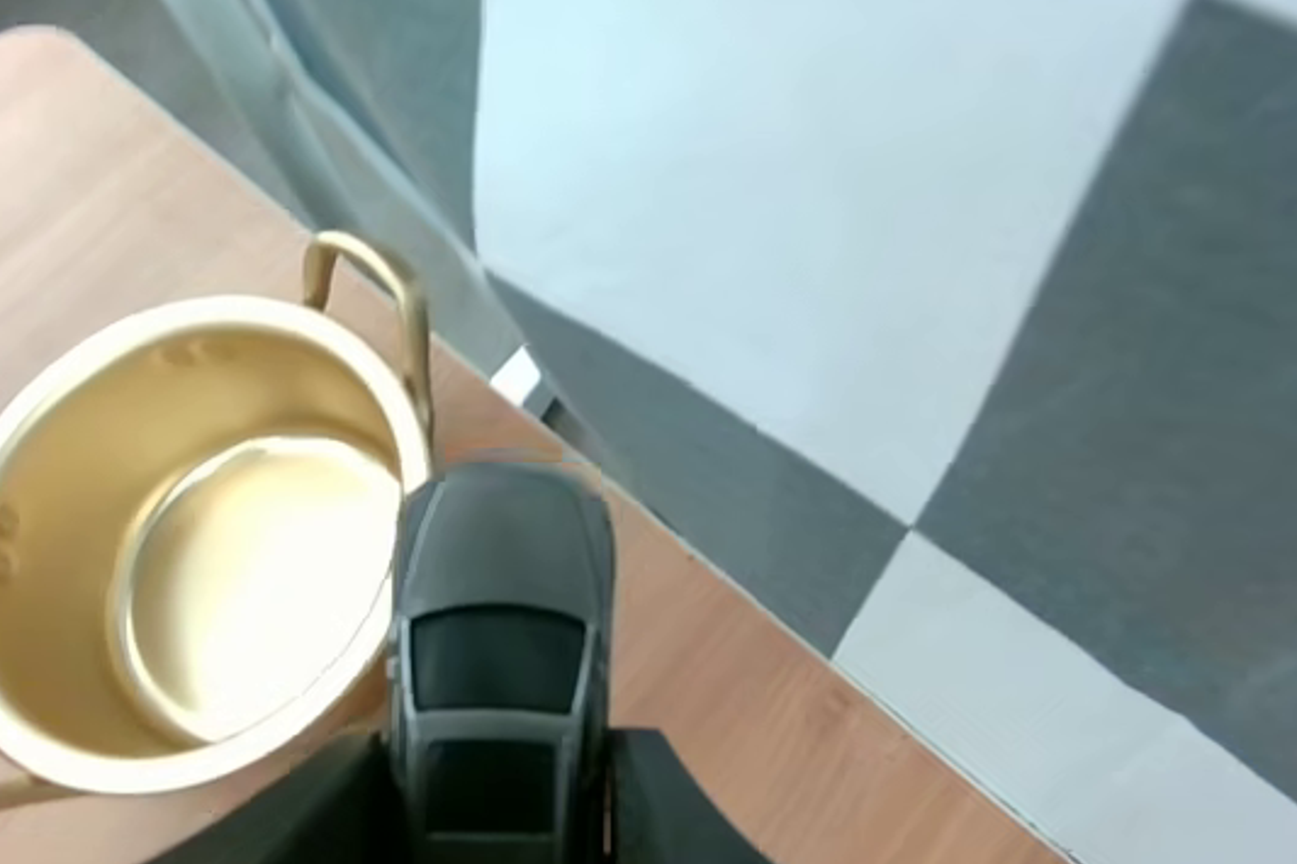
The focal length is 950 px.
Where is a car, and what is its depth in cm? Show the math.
Pixel: (507, 556)
Opposite edges: (388, 748), (604, 753)
Size in the image = sqrt((604 - 388)^2 + (753 - 748)^2) = 216 px
Actual size: about 2.4 cm
Distance from the camera = focal length * actual size / size in the image = 950 * 2.4 / 216 = 10.6 cm
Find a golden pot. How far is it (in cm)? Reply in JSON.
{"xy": [198, 429], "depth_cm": 32.8}
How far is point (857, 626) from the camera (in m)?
0.30
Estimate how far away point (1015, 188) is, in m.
0.15
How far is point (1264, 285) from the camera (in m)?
0.14
